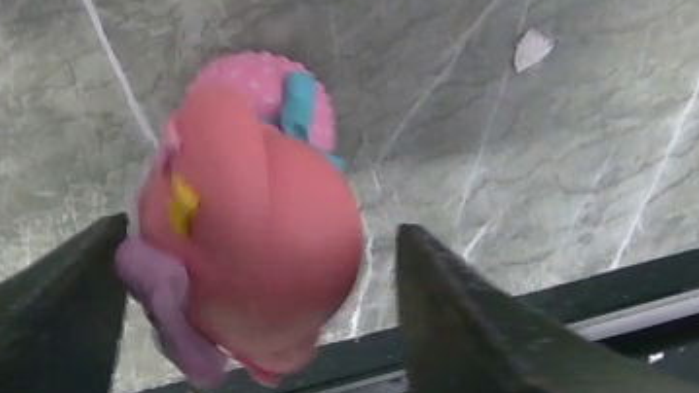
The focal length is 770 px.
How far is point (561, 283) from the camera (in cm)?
21.0
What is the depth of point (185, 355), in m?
0.131
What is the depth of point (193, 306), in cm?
12.6
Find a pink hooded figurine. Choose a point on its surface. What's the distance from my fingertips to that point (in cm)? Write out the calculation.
Where the fingertips would meet: pixel (261, 235), depth ≈ 14.9 cm
Pink hooded figurine: pixel (240, 261), depth ≈ 12.1 cm
Ahead = object depth − fingertip depth = 12.1 − 14.9 = -2.8 cm
Right of the fingertips ≈ -0.2 cm
Down from the fingertips ≈ 0.1 cm
Distance = √(ahead² + right² + down²) = √((-2.8)² + (-0.2)² + 0.1²) = 2.8 cm
